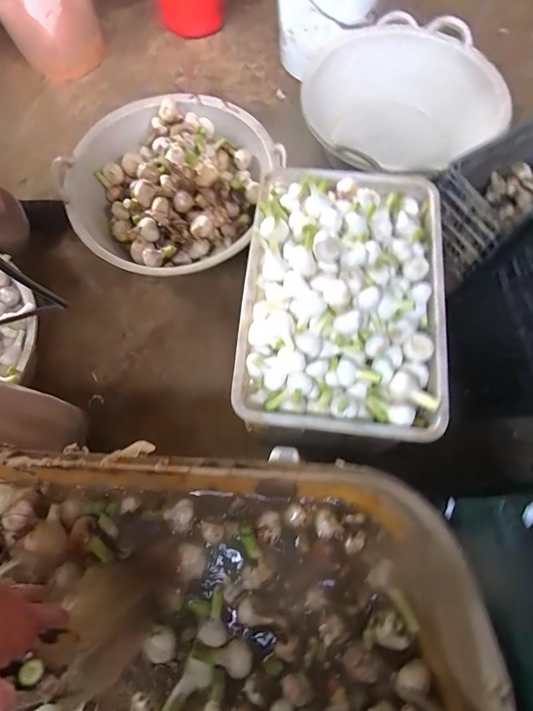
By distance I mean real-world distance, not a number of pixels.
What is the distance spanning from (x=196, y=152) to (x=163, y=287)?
36.5 cm

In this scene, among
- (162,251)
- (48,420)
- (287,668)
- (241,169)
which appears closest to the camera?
(287,668)

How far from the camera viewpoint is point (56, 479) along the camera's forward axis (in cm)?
65.8

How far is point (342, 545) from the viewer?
0.633m

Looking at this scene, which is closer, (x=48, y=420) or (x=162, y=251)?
(x=48, y=420)

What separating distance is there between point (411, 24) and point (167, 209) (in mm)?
820

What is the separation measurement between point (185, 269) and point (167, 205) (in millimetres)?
223

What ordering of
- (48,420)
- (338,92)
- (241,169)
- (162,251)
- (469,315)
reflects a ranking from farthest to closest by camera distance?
(338,92) > (241,169) > (162,251) > (469,315) > (48,420)

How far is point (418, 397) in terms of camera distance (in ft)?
2.115

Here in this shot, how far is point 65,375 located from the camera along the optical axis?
91.8 centimetres

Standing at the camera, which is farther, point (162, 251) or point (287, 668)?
point (162, 251)

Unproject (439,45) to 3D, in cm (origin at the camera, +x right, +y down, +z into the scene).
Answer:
(46.0, -82.3, 103.7)

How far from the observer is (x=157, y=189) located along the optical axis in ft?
3.246

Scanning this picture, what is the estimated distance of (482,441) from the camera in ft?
2.986

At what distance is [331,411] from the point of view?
2.230 ft

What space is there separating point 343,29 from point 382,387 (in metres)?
1.042

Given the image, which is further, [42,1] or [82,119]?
[82,119]

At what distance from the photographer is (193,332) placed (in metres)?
0.963

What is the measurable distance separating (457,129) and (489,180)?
259mm

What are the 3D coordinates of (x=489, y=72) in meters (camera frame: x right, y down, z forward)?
(0.579, -0.737, 1.015)

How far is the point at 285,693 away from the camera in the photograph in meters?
0.572

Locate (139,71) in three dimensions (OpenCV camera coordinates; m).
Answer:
(-0.446, -1.002, 1.375)

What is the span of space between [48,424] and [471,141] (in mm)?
1347
